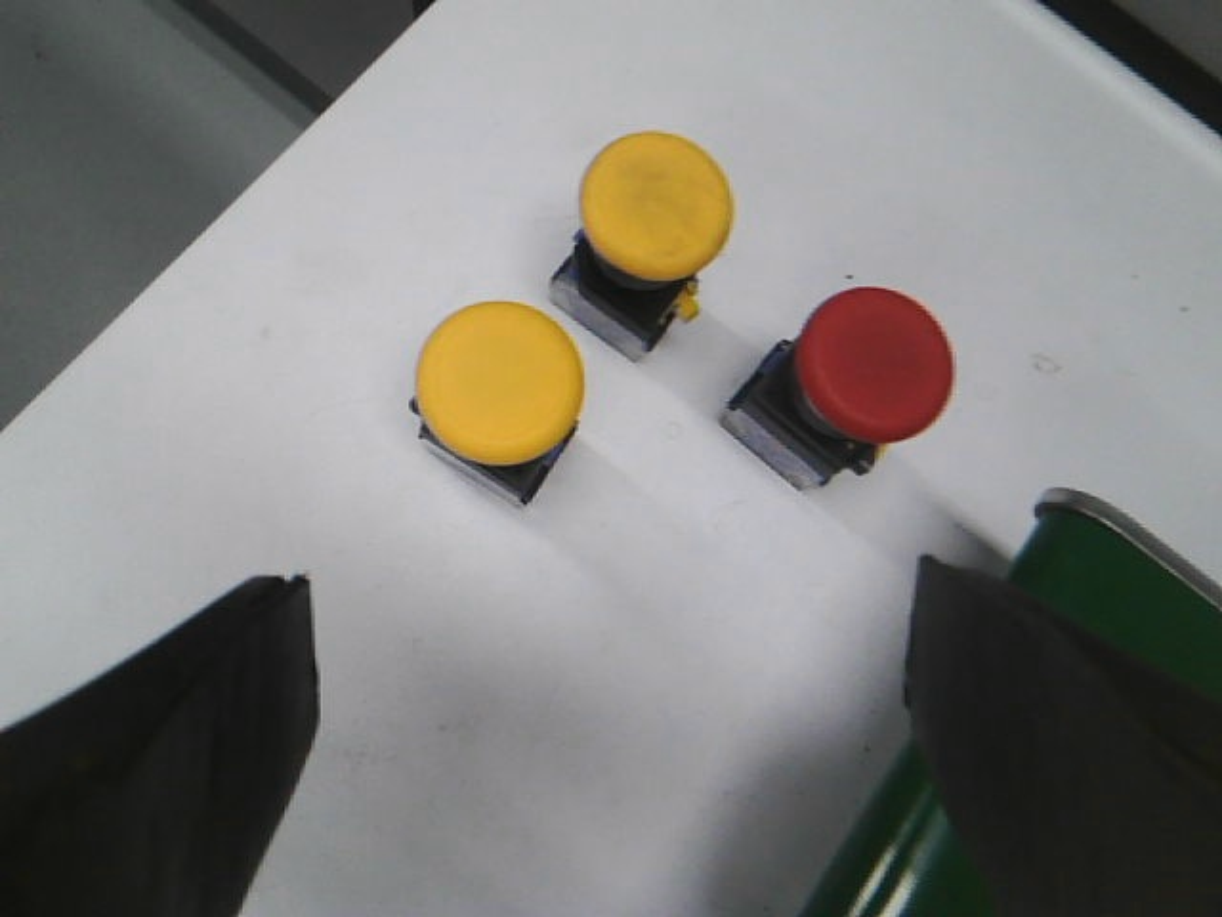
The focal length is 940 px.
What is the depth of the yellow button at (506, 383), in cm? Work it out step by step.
Physical size: about 3.8 cm
Endpoints: (417, 383), (583, 383)
Size in the image = 583 - 417 = 166 px
Depth = focal length * physical size / size in the image = 940 * 3.8 / 166 = 21.5 cm
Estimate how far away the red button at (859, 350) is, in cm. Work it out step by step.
Physical size: about 3.8 cm
Endpoints: (818, 308), (931, 422)
Size in the image = sqrt((931 - 818)^2 + (422 - 308)^2) = 161 px
Depth = focal length * physical size / size in the image = 940 * 3.8 / 161 = 22.2 cm
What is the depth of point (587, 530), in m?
0.286
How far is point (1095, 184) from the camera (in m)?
0.335
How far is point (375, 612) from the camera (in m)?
0.272
